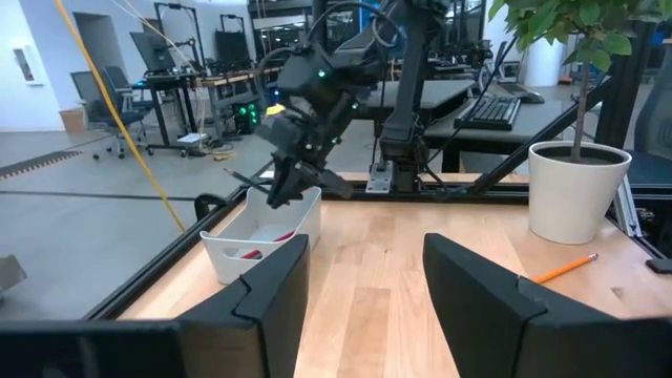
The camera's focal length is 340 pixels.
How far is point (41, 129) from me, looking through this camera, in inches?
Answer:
206.1 inches or so.
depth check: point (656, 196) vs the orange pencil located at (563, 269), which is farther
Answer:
Point (656, 196).
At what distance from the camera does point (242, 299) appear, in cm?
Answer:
Approximately 6.4 centimeters.
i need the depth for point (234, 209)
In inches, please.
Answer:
29.0 inches, roughly.
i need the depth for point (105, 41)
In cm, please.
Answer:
About 492.7 centimeters.
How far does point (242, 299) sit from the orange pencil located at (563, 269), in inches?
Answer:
It comes to 21.6 inches.
